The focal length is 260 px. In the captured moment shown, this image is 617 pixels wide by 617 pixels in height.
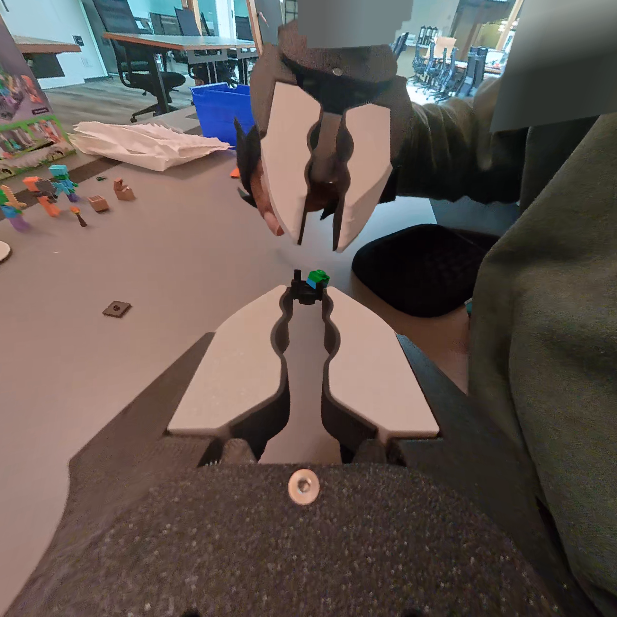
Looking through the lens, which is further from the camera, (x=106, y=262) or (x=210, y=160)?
(x=210, y=160)

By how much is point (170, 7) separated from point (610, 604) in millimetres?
7341

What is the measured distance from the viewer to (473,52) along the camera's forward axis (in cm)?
352.9

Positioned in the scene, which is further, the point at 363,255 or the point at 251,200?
the point at 363,255

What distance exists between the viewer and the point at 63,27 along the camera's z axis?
394.0 cm

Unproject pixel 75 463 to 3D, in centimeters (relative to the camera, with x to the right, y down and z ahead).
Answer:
(-14.0, 9.3, 15.5)

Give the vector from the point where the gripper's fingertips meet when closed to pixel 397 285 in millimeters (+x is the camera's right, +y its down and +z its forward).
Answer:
(96, -15, 130)

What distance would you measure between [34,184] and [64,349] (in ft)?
0.78

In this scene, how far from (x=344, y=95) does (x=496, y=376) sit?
0.715 ft

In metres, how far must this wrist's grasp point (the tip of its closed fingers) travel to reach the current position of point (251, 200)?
0.18

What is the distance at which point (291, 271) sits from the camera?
301 millimetres

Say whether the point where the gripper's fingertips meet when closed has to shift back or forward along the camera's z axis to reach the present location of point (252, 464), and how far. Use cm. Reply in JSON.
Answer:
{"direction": "back", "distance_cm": 9.2}

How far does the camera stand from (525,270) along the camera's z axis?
201 mm

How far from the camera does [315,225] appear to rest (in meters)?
0.38

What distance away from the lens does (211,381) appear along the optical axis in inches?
2.93

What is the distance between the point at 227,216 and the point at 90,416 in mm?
290

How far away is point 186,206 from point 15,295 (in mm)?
220

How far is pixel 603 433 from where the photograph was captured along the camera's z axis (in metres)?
0.13

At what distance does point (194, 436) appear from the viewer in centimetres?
6.2

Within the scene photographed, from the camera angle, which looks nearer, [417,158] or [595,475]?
[595,475]

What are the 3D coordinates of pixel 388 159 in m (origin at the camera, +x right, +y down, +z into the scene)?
(0.043, -0.079, 0.138)

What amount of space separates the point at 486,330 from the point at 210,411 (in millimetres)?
222

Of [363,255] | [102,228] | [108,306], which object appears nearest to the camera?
[108,306]

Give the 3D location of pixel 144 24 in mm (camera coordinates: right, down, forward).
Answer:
(-2883, -4984, 4550)

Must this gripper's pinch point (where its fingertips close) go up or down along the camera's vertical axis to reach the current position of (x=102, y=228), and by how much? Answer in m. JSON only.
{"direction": "up", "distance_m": 0.091}

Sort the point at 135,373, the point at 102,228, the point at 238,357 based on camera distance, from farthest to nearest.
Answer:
the point at 102,228
the point at 135,373
the point at 238,357

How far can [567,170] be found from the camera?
186 mm
